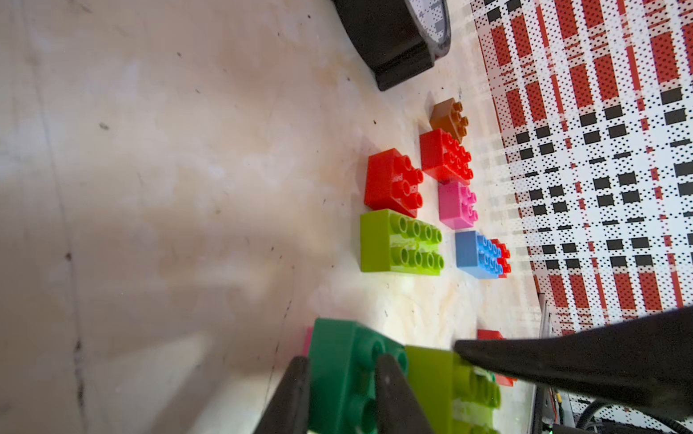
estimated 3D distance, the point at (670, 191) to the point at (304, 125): 0.66 m
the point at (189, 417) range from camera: 0.09 m
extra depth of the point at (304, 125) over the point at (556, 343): 0.05 m
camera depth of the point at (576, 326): 0.64 m
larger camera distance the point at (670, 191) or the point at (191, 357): the point at (670, 191)
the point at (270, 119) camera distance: 0.13 m
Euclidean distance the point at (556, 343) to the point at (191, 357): 0.11 m
